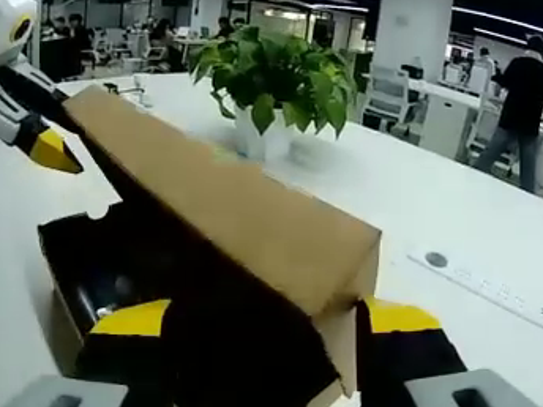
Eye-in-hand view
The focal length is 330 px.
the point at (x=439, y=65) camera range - 4.71m.
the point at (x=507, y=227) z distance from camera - 0.59m.
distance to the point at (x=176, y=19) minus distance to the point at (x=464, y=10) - 1.19m.
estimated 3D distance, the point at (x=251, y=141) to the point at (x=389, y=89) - 2.89m.
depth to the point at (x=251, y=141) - 0.74m.
